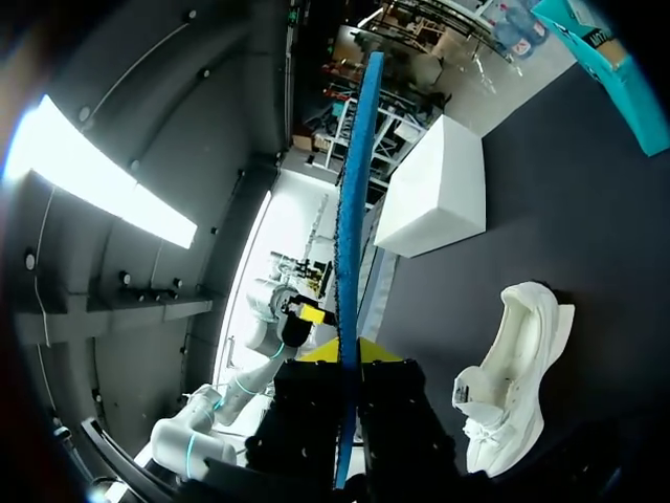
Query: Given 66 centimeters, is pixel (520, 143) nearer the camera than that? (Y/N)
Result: Y.
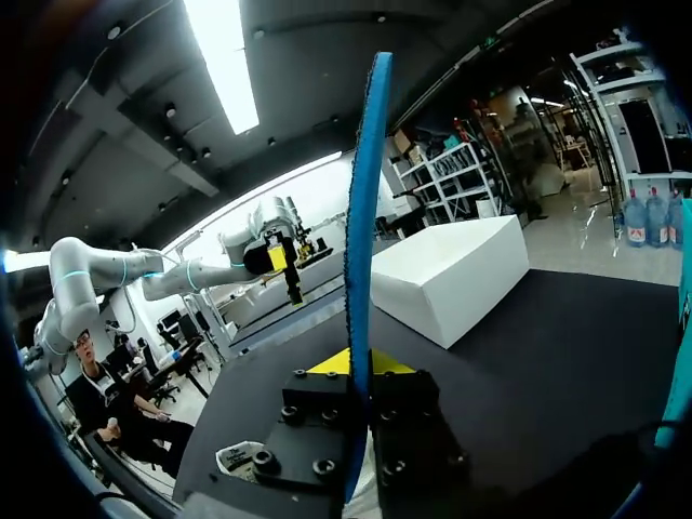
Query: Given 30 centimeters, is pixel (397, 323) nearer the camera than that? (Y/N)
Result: N.
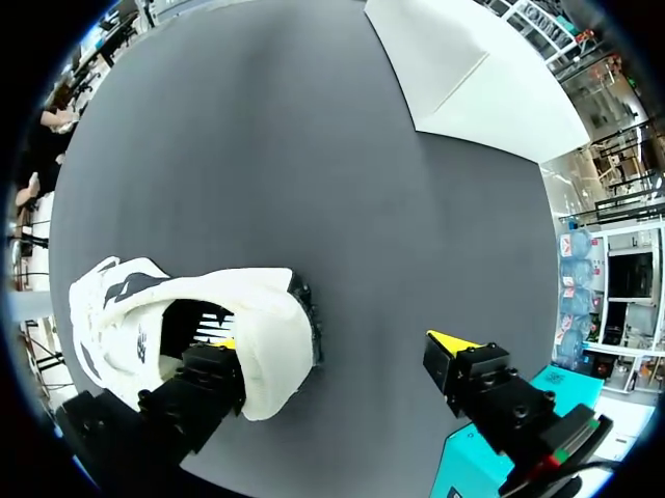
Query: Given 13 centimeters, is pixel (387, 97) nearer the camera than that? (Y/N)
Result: N.
